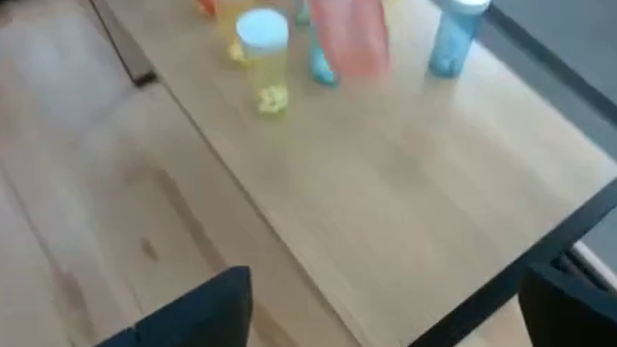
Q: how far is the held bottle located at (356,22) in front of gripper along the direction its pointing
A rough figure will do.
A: 0.13 m
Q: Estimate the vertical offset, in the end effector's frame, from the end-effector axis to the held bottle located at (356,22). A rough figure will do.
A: 0.06 m up
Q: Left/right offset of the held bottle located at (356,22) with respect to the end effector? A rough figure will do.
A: 0.01 m left
